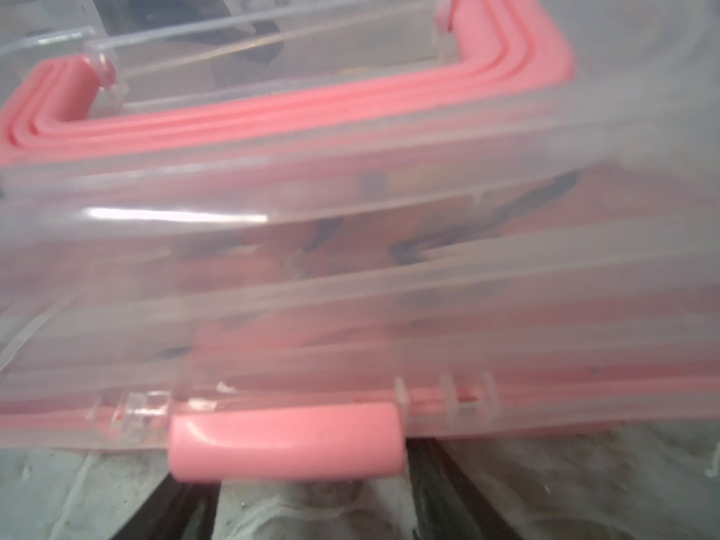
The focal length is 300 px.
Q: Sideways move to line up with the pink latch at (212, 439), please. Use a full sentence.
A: Measured left/right from the fingertips, the pink latch at (212, 439) sits 0.02m to the left.
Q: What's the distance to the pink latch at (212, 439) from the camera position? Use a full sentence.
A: The pink latch at (212, 439) has a depth from the camera of 0.06m.
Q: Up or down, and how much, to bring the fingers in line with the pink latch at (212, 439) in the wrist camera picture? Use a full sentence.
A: In the wrist camera image, the vertical offset of the pink latch at (212, 439) from the gripper's pointing line is 0.03m up.
